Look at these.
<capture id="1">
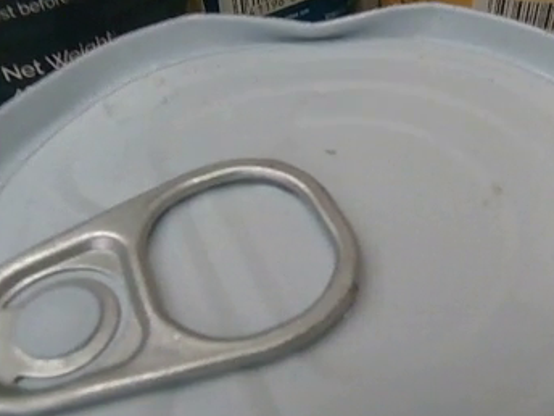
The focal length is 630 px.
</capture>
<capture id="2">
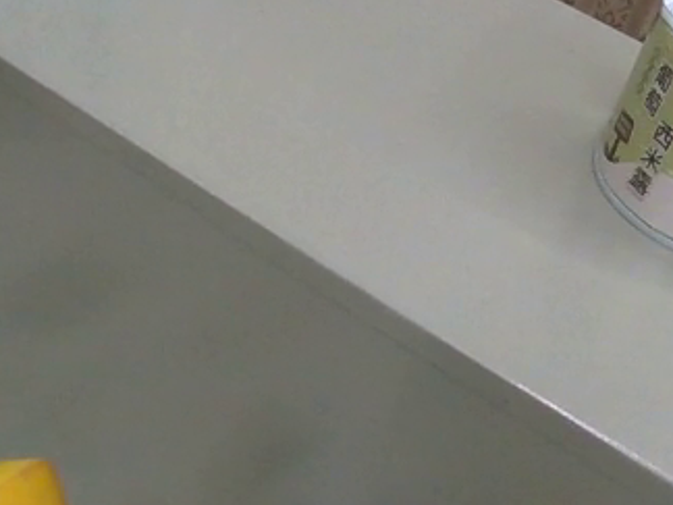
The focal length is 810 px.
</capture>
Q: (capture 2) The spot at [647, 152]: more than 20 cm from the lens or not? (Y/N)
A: Y.
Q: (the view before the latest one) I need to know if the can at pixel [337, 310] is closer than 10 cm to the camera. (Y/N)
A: Y.
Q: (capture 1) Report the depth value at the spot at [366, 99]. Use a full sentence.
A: The spot at [366, 99] lies at roughly 9.7 cm from the camera.
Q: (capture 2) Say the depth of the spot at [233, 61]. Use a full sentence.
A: The camera sees the spot at [233, 61] at a depth of 27.7 cm.
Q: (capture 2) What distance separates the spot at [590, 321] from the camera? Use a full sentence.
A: The estimated depth of the spot at [590, 321] from the camera is 21.9 cm.
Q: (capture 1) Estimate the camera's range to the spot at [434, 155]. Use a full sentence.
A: The scene depth at the spot at [434, 155] is 8.9 cm.
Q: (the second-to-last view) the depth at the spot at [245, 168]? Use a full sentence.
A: The spot at [245, 168] appears at a camera distance of 8.8 cm.
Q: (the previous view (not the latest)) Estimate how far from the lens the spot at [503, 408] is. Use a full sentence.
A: From the lens, the spot at [503, 408] is about 6.7 cm away.
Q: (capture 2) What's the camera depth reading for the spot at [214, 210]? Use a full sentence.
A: From where the picture was taken, the spot at [214, 210] is about 23.4 cm away.
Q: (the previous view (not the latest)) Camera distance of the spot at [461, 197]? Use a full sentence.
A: The distance between the camera and the spot at [461, 197] comes out to 8.4 cm.
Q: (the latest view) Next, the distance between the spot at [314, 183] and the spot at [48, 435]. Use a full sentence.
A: The 3D distance between the spot at [314, 183] and the spot at [48, 435] comes to 22.6 cm.
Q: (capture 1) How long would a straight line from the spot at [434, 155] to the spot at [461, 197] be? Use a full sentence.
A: The spot at [434, 155] and the spot at [461, 197] are 0.8 cm apart.
